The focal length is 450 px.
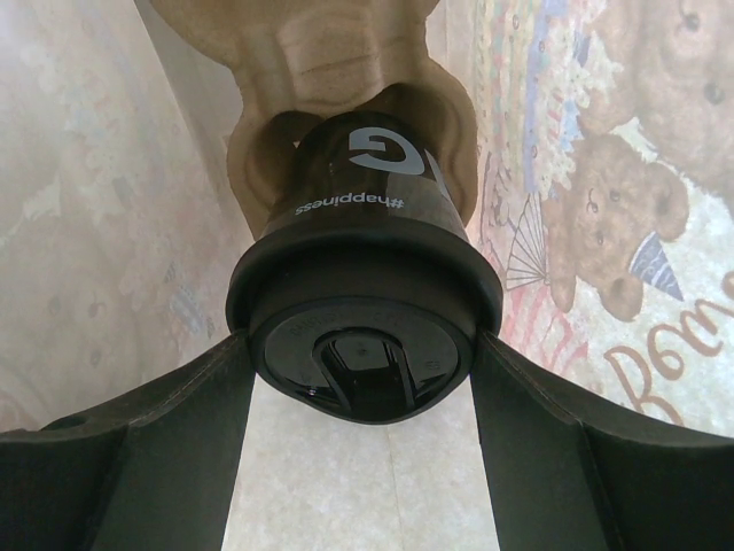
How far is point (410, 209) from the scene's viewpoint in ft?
0.43

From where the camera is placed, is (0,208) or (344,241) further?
(0,208)

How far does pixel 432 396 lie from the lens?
0.476 feet

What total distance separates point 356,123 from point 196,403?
118mm

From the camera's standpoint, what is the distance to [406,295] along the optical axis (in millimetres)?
118

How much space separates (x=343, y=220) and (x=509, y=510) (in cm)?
8.3

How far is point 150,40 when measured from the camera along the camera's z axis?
0.18 meters

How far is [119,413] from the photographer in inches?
3.12

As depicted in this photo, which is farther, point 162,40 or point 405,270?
point 162,40

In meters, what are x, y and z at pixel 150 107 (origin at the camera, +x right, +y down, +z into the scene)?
(-0.094, -0.075, 0.193)

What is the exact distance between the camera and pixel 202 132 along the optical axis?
211mm

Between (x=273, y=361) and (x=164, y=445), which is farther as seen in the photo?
(x=273, y=361)

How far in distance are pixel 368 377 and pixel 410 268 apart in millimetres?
42

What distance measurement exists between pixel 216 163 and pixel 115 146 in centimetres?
4.6

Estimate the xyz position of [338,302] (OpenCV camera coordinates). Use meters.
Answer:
(-0.007, 0.006, 0.116)

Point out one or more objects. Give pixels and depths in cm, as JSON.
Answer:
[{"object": "takeout coffee", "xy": [367, 206], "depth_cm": 13.0}, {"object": "brown pulp holder", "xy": [332, 57], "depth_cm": 16.3}, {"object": "lid", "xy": [343, 310], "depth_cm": 11.9}]

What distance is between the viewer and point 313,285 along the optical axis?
0.12 meters

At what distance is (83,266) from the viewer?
202 millimetres
